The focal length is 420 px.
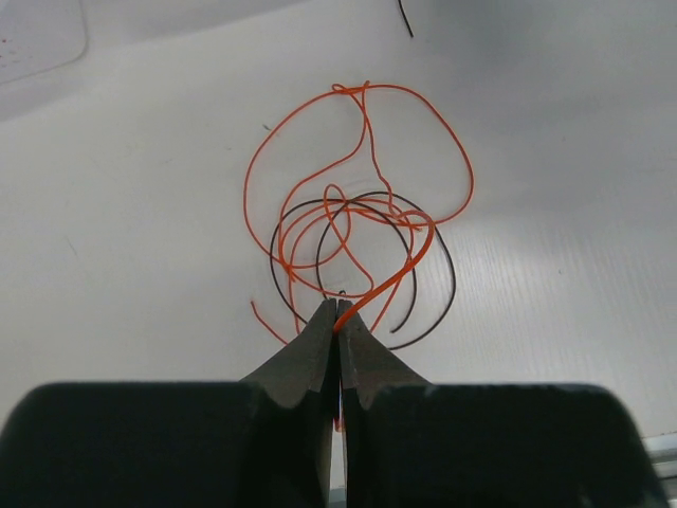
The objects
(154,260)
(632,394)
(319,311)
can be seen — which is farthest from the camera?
(154,260)

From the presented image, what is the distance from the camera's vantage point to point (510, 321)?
288 millimetres

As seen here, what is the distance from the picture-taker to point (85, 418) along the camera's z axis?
0.03 metres

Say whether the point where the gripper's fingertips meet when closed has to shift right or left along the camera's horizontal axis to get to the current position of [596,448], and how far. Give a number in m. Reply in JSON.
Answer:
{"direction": "right", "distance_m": 0.020}

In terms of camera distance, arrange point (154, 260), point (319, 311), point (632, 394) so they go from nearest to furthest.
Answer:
1. point (319, 311)
2. point (632, 394)
3. point (154, 260)

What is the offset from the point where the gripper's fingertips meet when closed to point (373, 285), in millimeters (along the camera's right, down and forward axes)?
(25, 1, 151)

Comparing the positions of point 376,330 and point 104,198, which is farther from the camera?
point 104,198

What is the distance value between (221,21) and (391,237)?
216 millimetres

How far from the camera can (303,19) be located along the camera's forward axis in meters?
0.32

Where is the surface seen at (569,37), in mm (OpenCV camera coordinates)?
(162, -158, 291)

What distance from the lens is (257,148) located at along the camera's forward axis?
31.6 cm

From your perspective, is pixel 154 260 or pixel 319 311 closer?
pixel 319 311

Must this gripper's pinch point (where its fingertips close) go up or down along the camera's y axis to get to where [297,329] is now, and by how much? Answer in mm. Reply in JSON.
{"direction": "down", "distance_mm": 34}

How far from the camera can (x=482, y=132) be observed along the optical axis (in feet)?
0.97

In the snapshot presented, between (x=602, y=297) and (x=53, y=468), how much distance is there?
0.32 metres

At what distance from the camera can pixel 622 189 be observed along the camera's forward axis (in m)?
0.28

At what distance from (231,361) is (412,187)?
186mm

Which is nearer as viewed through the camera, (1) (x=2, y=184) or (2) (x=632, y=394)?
(2) (x=632, y=394)

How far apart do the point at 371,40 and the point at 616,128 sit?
184mm

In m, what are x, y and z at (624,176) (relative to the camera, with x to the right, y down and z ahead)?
(0.195, -0.058, 0.282)

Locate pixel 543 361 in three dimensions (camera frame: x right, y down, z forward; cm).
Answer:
(13.9, 7.0, 28.5)

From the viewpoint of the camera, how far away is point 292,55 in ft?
1.03

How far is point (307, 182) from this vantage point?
1.017 feet

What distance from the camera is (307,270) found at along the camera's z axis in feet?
1.01

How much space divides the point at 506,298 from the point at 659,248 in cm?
10.7

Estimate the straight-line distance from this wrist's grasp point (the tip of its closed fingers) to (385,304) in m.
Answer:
0.15

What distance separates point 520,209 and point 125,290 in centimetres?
30.5
